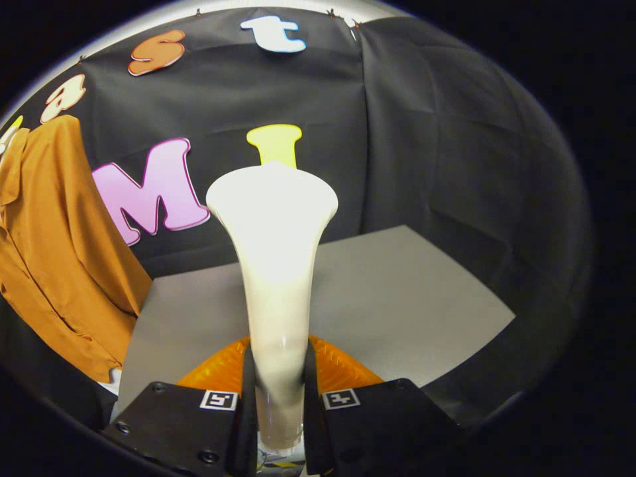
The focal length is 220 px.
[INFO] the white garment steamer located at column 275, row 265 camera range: 11 cm
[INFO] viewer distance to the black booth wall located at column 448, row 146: 48 cm
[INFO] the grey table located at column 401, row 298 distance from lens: 27 cm
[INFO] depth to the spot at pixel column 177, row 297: 28 cm
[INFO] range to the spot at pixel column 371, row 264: 34 cm
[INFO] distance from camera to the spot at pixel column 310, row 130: 59 cm
